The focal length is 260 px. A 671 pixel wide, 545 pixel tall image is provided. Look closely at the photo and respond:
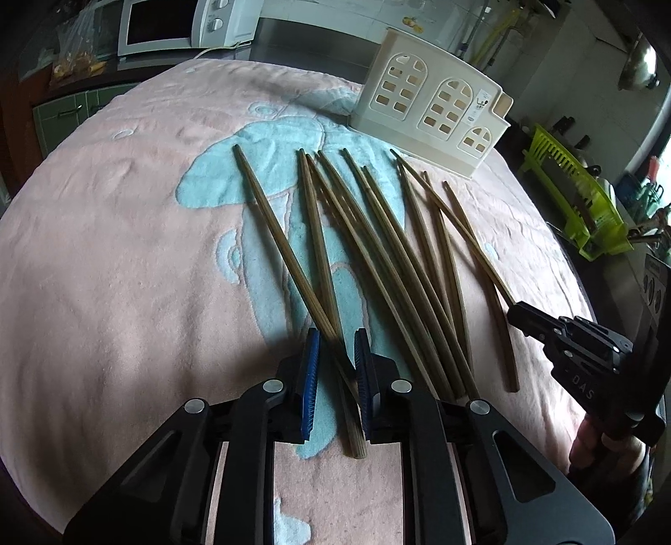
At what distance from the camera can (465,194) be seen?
0.284 m

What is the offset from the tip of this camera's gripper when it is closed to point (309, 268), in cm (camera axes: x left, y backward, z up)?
(1.7, -2.4, 3.6)

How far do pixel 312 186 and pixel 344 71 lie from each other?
2.221ft

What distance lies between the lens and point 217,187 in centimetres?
16.5

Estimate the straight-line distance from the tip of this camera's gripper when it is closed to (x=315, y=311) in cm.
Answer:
1.8

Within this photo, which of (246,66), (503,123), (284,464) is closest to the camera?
(284,464)

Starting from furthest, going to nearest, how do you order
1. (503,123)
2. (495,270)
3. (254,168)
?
(503,123) → (495,270) → (254,168)

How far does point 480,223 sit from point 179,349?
29.9 cm

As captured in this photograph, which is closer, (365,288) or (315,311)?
(315,311)

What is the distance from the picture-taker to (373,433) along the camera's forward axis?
0.066 m

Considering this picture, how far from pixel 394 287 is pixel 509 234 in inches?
8.47

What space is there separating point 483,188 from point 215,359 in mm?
389

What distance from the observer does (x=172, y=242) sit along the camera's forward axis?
13.0 cm

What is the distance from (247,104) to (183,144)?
12.1 centimetres

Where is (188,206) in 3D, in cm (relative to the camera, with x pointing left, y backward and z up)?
(9.9, -14.8, 4.3)

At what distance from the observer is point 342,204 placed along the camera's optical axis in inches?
7.71

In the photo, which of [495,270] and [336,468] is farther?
[495,270]

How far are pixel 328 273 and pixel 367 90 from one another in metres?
0.230

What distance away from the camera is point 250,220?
16.0cm

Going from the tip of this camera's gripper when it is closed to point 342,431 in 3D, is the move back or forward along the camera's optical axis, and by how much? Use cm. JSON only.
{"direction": "back", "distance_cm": 2.3}

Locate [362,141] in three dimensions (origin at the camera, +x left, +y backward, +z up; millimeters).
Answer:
(-27, -270, 149)

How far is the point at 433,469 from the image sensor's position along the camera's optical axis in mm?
43

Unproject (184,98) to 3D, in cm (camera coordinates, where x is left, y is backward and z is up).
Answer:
(19.6, -23.1, 22.0)

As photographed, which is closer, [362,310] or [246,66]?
[362,310]

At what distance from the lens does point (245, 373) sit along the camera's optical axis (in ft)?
0.356

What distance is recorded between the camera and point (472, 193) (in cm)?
29.2

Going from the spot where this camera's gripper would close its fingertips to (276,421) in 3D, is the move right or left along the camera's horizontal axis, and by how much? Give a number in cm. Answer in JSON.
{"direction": "left", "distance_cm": 1.9}
